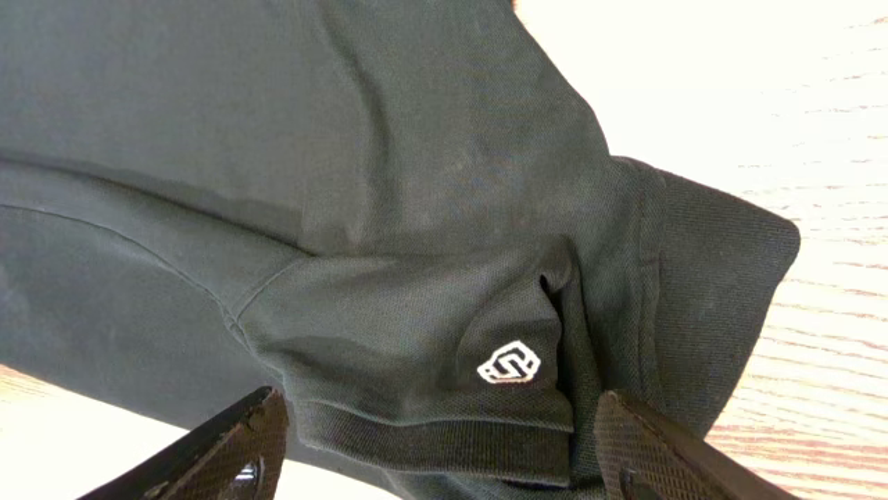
**Question:** Forward distance along the tool axis, fingertips to the grey garment seen at (x=365, y=136)? [inches] Round it. Number only.
**Answer:** 6

**Question:** Should the jaws be shifted right to match up with the grey garment seen at (x=365, y=136)? True or false?
**Answer:** False

